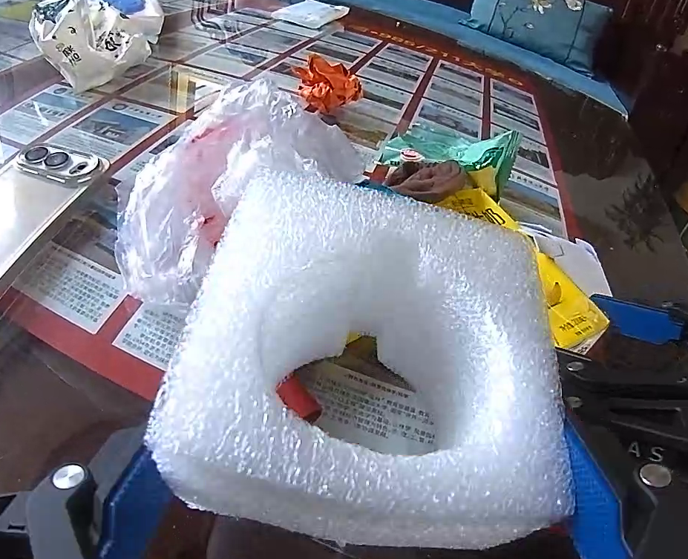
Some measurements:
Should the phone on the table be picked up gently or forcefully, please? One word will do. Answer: Gently
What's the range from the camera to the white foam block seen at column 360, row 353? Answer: 21.6 centimeters
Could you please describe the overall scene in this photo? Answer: A gripper is at a piece of white foam with a hole through it, above a glossy table covered with printed pages. Crumpled plastic bags, colourful packaging and a phone lie on the table. A blue seat with a cushion is visible in the background.
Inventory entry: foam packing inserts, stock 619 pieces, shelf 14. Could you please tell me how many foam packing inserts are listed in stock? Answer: 619 pieces
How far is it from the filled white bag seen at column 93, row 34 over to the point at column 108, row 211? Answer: 23.7 centimeters
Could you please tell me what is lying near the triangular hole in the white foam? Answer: The hole is rounded, not triangular; something red is visible through it.
